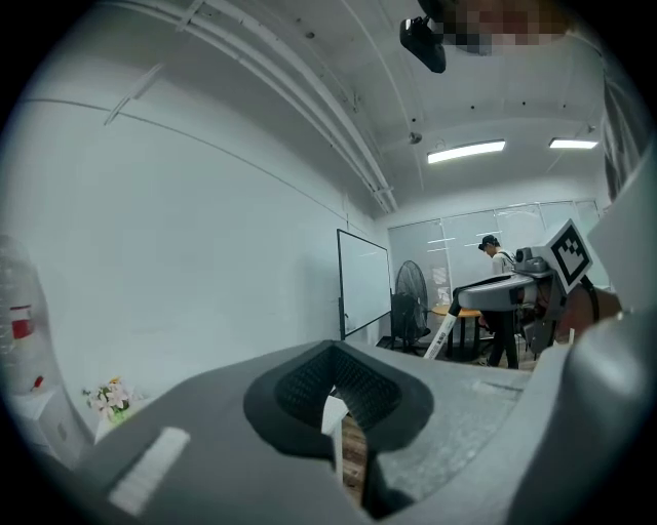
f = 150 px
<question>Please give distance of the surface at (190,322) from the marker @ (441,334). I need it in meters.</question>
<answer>~0.941m</answer>
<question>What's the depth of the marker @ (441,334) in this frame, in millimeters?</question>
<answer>~181mm</answer>
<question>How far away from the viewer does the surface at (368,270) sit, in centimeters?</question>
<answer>~159.1cm</answer>
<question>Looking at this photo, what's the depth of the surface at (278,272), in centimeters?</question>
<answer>~108.5cm</answer>
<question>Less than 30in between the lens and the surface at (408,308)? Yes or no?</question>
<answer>No</answer>
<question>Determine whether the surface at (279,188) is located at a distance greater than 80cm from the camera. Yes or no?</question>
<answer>Yes</answer>
